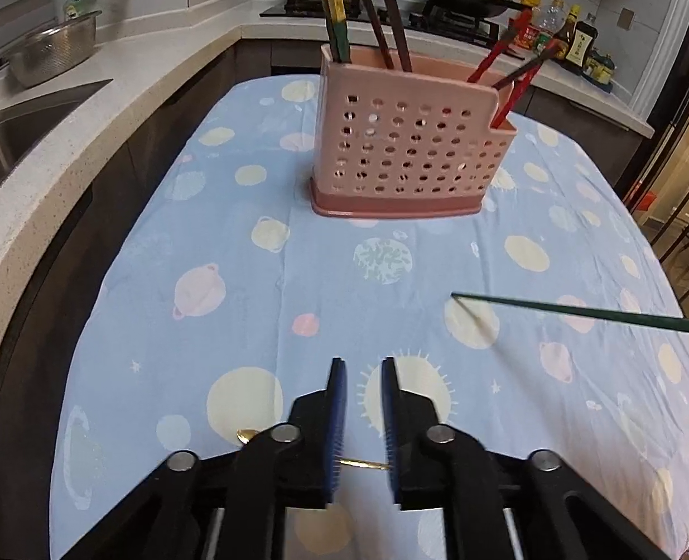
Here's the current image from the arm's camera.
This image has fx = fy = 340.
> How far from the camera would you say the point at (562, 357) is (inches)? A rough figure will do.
10
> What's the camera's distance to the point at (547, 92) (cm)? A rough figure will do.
73
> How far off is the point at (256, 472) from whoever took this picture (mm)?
66
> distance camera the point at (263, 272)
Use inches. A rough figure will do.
11
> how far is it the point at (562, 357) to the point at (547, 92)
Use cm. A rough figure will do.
85
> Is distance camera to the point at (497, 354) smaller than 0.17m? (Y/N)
N
